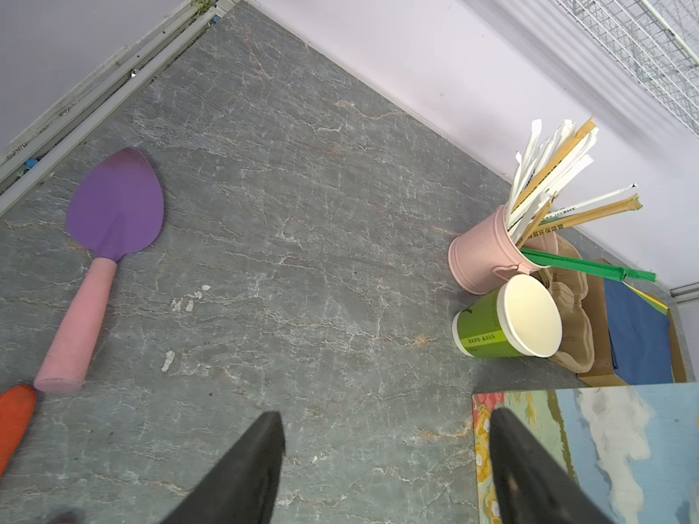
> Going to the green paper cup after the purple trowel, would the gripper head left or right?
right
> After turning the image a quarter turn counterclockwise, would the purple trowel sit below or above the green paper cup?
below
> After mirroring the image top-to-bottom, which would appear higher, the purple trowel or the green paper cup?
the green paper cup
